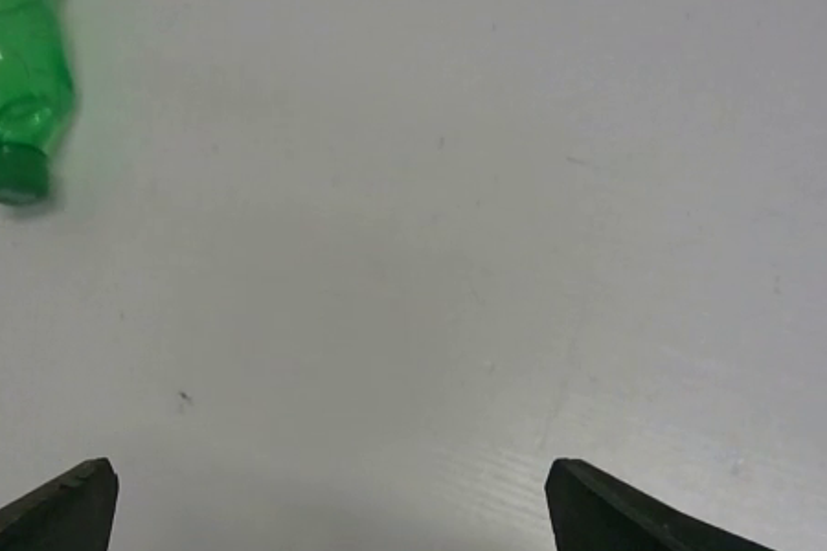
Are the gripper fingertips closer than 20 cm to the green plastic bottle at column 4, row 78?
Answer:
No
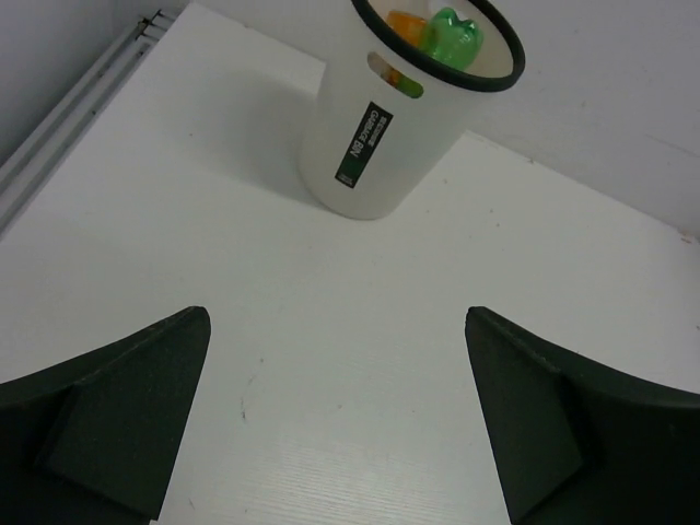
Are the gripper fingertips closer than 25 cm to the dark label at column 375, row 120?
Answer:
No
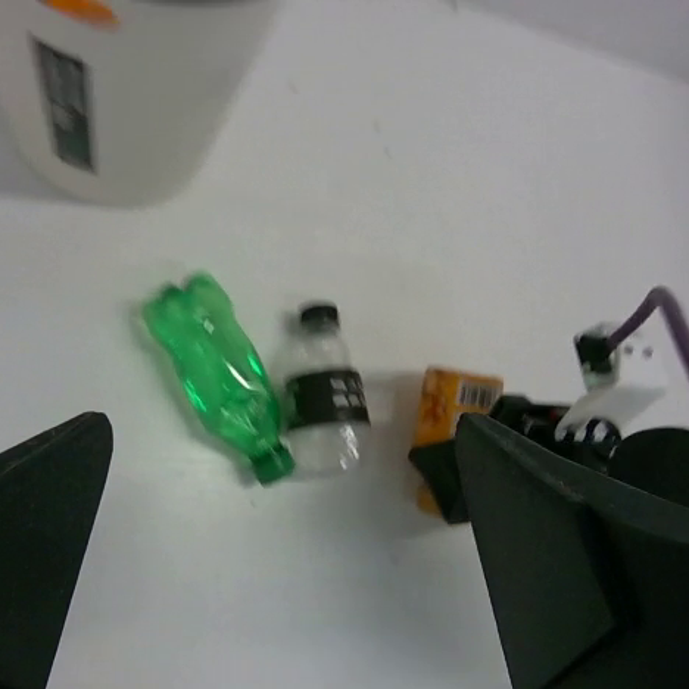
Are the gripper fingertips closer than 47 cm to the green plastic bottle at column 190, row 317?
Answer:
Yes
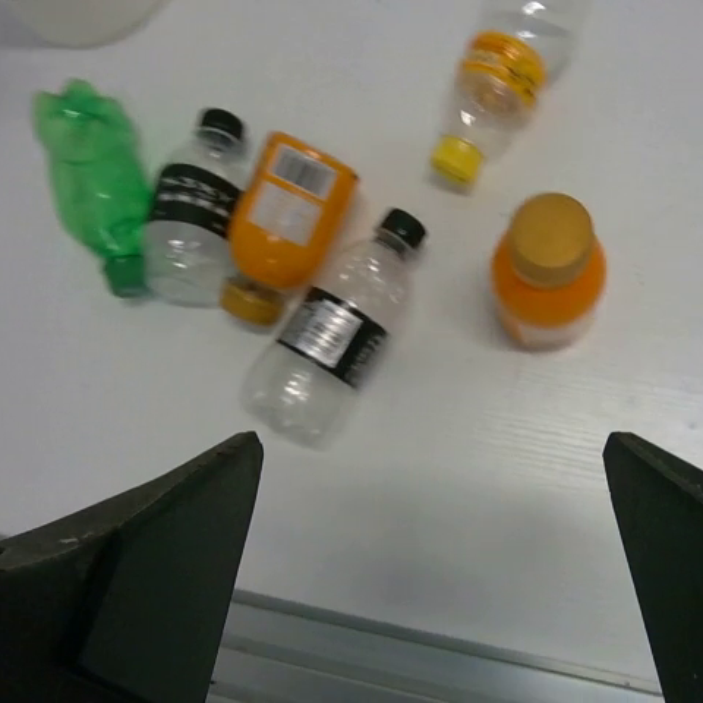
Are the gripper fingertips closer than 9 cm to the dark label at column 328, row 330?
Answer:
No
